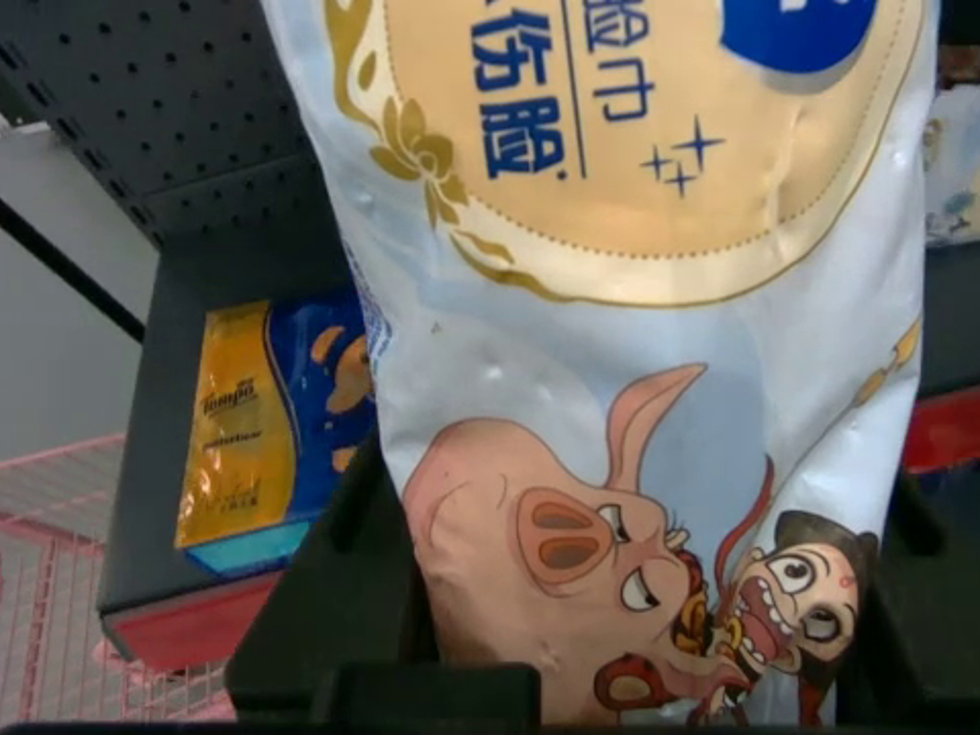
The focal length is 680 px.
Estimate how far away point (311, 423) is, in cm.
33.8
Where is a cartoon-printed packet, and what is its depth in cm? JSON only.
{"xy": [282, 427], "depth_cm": 33.9}
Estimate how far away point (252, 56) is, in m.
0.446
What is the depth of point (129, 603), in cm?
35.6
